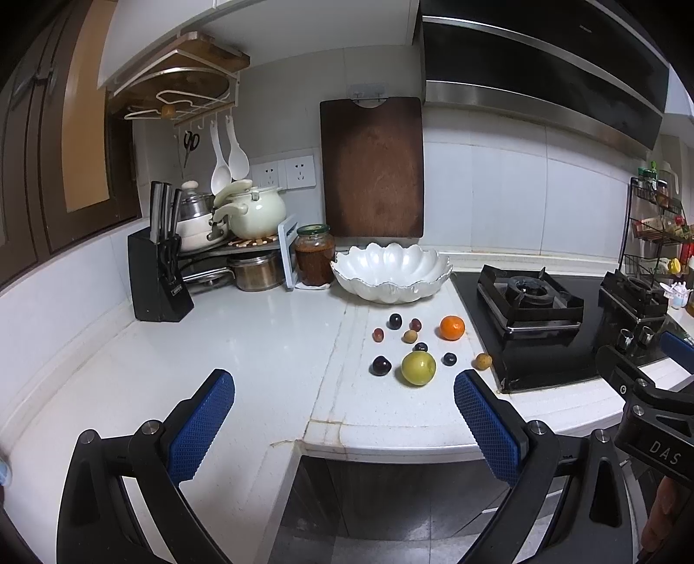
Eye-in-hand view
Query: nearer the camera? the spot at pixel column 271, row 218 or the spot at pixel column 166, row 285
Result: The spot at pixel column 166, row 285
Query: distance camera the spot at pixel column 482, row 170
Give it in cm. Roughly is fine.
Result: Around 61cm
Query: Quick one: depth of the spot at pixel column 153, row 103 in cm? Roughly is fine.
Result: Around 36cm
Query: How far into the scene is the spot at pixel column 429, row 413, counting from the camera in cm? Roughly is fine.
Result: Around 30cm
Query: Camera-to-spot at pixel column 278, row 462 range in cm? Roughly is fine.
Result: Around 25cm
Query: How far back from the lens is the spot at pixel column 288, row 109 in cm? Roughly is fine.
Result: Around 61cm
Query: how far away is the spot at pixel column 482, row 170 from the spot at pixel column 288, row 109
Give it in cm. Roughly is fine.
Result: Around 57cm
